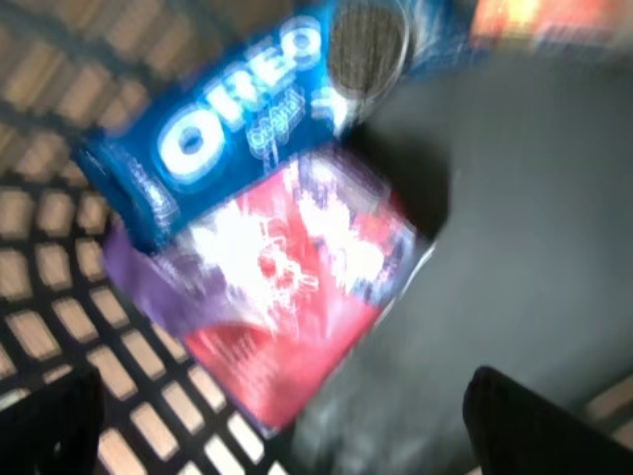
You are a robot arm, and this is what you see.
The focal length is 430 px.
Looking at this photo, what's the depth of the spot at x=16, y=276 in cm?
Answer: Approx. 19.1cm.
What depth does the camera see the spot at x=91, y=257 at in cm?
Answer: Approx. 23.1cm.
Give me the range from the camera to the spot at x=255, y=57. Give it in cm.
Answer: Approx. 18.8cm.
Camera-to-spot at x=612, y=137 range in cm?
Answer: Approx. 20.3cm.
